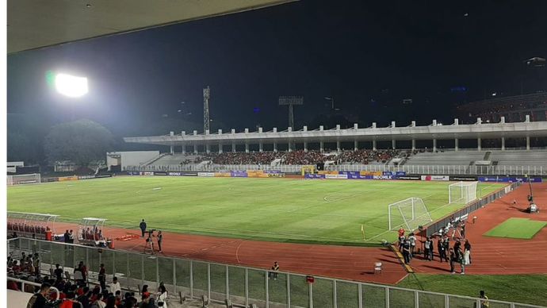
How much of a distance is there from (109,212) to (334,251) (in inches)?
919

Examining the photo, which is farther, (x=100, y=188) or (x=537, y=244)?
(x=100, y=188)

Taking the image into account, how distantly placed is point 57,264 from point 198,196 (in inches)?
1367

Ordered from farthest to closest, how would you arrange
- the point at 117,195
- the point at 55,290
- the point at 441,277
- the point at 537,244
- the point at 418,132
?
the point at 418,132, the point at 117,195, the point at 537,244, the point at 441,277, the point at 55,290

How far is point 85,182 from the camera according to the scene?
76938 millimetres

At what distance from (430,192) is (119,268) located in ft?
131

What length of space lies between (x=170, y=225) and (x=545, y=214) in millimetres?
27109

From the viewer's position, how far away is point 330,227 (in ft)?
96.9

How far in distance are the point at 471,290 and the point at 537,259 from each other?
631cm

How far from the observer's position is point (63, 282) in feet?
40.6

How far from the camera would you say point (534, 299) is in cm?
1512

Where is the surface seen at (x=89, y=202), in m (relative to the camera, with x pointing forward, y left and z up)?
(45.47, 18.49, -4.91)

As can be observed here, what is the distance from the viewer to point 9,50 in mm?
12664

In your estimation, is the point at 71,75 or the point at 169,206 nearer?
the point at 169,206

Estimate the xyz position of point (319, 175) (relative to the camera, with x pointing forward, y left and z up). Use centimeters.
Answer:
(7438, -751, -346)

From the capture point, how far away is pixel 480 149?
2926 inches

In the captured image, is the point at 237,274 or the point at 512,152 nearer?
the point at 237,274

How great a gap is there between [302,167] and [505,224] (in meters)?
51.4

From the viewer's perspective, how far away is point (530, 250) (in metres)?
22.1

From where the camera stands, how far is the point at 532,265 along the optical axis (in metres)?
19.4

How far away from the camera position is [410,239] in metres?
21.0

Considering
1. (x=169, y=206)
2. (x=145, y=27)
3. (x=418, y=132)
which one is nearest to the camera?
(x=145, y=27)

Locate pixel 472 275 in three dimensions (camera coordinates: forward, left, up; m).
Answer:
(18.19, -8.00, -4.87)
